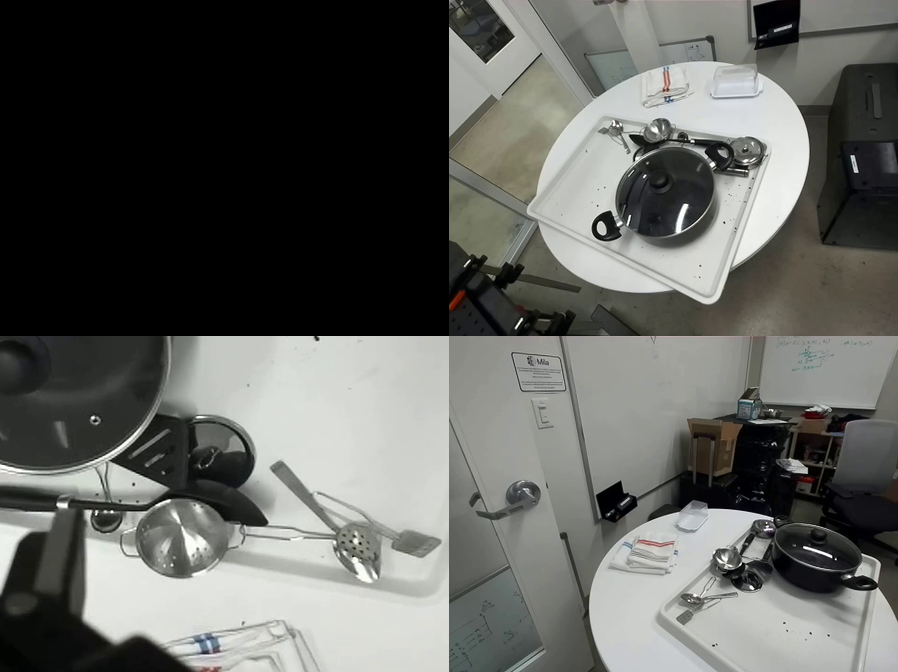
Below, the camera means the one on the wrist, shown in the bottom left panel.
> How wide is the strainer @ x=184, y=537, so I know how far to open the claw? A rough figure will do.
approximately 9 cm
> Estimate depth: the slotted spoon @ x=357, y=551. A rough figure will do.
approximately 71 cm
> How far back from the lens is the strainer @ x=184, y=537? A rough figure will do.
approximately 70 cm
